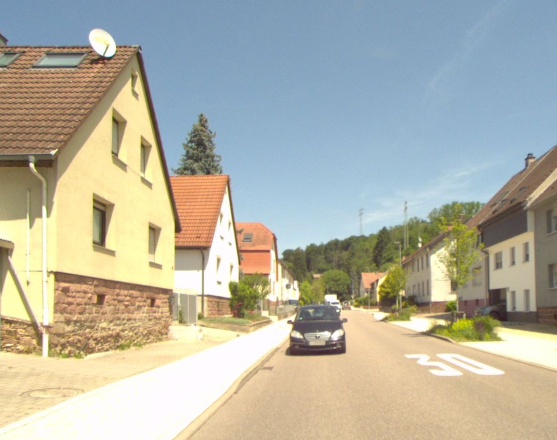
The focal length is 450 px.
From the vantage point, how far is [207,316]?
24.1 m

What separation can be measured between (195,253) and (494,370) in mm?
17736

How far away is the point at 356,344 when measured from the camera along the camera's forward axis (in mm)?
17323

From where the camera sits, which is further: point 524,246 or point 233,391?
point 524,246

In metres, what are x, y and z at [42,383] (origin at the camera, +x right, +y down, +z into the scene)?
(-4.13, 2.90, 7.93)

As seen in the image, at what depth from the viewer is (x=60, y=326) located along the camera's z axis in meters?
10.7

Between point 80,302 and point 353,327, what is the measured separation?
1998 centimetres

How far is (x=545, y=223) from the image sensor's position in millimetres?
22998

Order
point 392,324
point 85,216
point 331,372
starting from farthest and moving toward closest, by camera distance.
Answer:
point 392,324
point 85,216
point 331,372

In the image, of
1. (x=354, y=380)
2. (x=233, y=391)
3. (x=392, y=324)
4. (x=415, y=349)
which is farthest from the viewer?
(x=392, y=324)

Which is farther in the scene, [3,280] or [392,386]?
[3,280]

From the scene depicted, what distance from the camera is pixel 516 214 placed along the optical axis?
84.5 ft

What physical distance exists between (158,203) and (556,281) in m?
19.8

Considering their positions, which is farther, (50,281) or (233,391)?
(50,281)

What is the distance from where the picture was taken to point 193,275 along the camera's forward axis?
2455 cm

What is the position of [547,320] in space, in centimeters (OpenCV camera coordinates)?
(1436, 527, 2219)

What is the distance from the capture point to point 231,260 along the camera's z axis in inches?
1172

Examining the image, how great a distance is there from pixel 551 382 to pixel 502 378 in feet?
3.17

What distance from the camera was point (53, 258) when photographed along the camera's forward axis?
1145cm

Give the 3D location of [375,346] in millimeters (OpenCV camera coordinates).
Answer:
(3741, 4857, 16464)

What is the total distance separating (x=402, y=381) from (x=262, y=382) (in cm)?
305

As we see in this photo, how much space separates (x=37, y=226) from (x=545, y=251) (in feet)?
75.3

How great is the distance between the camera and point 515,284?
26410 millimetres
